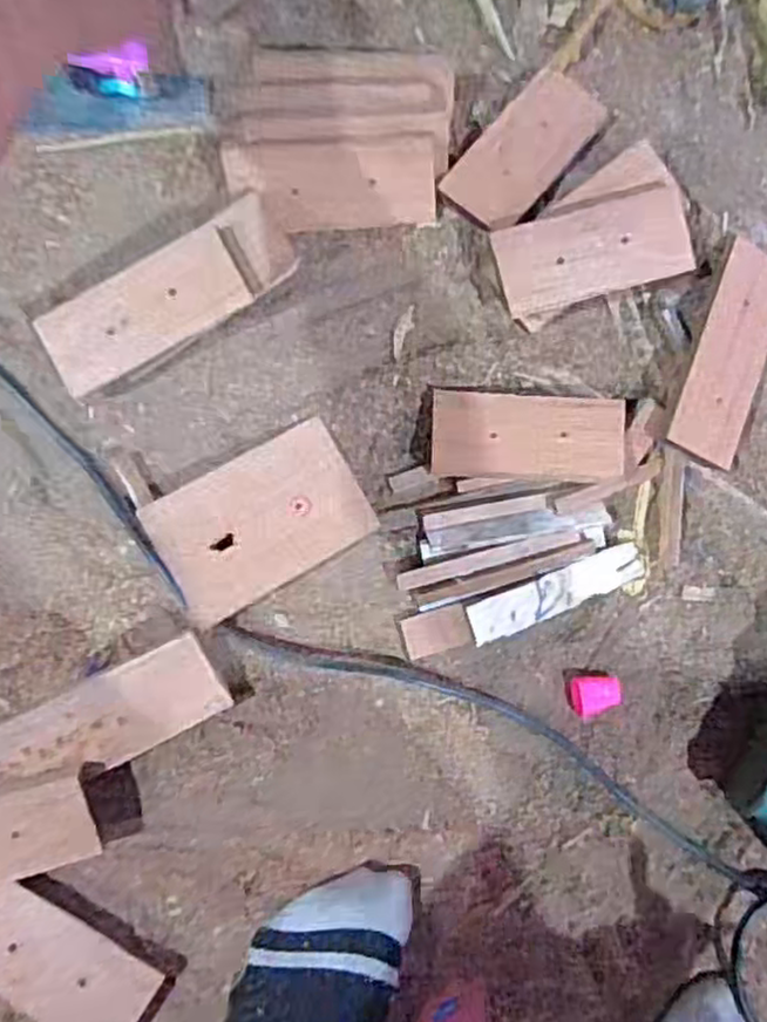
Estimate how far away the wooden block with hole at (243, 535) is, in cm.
51.4
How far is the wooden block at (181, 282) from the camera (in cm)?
49.8
